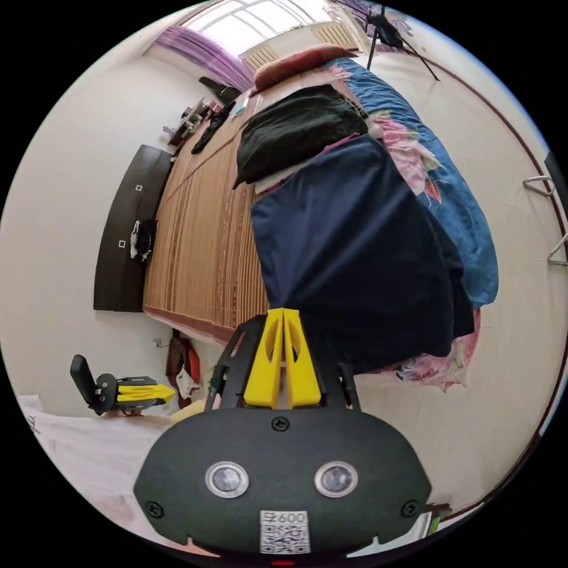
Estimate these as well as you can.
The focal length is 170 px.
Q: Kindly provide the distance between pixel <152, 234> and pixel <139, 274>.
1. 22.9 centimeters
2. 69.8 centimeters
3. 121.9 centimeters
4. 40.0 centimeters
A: 2.
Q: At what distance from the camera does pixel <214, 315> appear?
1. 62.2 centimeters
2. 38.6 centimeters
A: 1.
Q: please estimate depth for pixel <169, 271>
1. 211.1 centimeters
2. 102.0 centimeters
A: 2.
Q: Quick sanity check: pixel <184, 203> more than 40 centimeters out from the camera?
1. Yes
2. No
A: 1.
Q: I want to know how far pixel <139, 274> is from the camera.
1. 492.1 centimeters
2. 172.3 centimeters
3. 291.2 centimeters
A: 2.
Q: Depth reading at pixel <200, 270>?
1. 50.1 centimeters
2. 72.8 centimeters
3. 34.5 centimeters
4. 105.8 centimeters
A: 2.
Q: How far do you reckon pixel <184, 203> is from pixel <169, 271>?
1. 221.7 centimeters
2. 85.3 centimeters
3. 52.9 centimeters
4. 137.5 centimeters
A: 3.
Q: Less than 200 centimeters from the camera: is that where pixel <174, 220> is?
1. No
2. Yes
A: 2.
